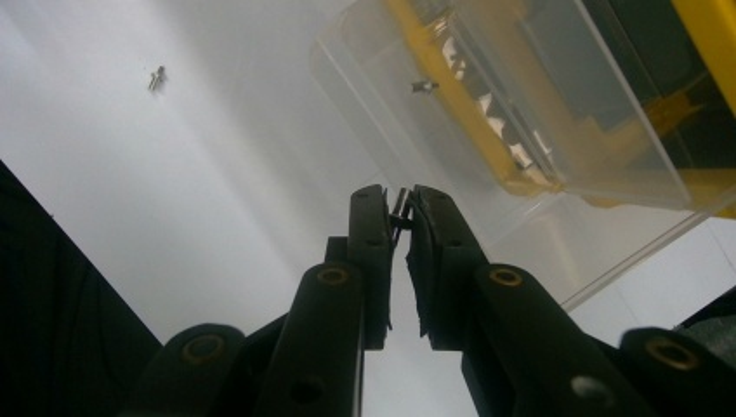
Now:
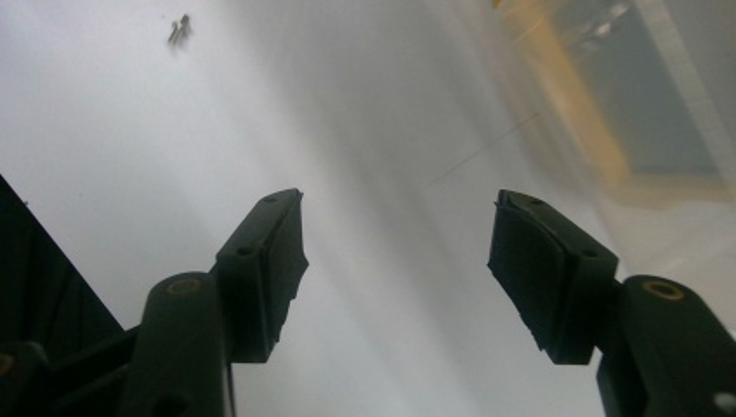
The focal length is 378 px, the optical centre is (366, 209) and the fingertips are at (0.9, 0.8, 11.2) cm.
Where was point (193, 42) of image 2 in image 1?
[168, 87]
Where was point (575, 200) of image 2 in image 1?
[482, 192]
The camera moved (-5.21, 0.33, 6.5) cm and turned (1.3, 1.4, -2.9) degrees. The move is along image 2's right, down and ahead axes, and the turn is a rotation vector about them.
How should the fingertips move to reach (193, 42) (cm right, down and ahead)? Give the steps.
Match in image 1: (168, 87)
Lens distortion: small
Without the rotation = (168, 87) rotated by (-1.3, -1.4, 2.9) degrees = (164, 85)
Disparity in y = 85 - 42 = 43 px
Pixels from centre = 85 - 209 = -124 px
Depth = (focal length * move down - pixels from centre * move ahead) / disparity = (378 * 0.33 - (-124) * 6.5) / 43 = (124.74 - (-806)) / 43 = 930.74 / 43 = 21.6 cm
Right of the camera = (x - centre x) * depth / focal length = (193 - 366) * 21.6 / 378 = -9.9 cm
Down from the camera = (y - centre y) * depth / focal length = (42 - 209) * 21.6 / 378 = -9.5 cm
Offset = (right, down, depth) - fingertips = (-9.9, -9.5, 21.6) - (0.9, 0.8, 11.2) = (-10.8, -10.3, 10.4) cm
Between the fingers? no
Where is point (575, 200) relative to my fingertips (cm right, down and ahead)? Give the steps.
Match in image 1: (482, 192)
Lens distortion: small
Without the rotation = (482, 192) rotated by (-1.3, -1.4, 2.9) degrees = (472, 206)
Disparity in x = 472 - 575 = -103 px
Pixels from centre = 472 - 366 = 106 px
Depth = (focal length * move right - pixels from centre * move ahead) / disparity = (378 * (-5.21) - 106 * 6.5) / (-103) = (-1969.38 - 689) / (-103) = -2658.38 / (-103) = 25.8 cm
Right of the camera = (x - centre x) * depth / focal length = (575 - 366) * 25.8 / 378 = 14.3 cm
Down from the camera = (y - centre y) * depth / focal length = (200 - 209) * 25.8 / 378 = -0.6 cm
Offset = (right, down, depth) - fingertips = (14.3, -0.6, 25.8) - (0.9, 0.8, 11.2) = (13.4, -1.4, 14.6) cm
Between the fingers? no
